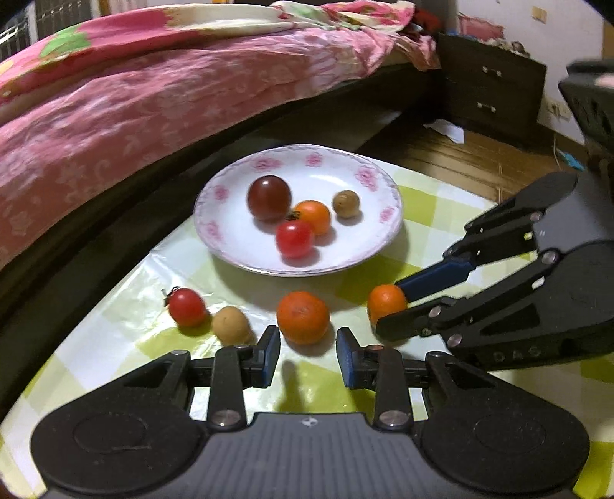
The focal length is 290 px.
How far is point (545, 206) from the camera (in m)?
0.111
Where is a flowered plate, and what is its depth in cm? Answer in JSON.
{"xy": [316, 172], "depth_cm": 30.2}
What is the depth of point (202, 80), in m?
0.234
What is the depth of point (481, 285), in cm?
21.0
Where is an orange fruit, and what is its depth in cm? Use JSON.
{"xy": [303, 318], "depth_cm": 16.8}
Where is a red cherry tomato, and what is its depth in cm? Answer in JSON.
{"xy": [295, 234], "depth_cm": 21.4}
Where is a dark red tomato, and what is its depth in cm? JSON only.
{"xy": [269, 196], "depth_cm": 23.8}
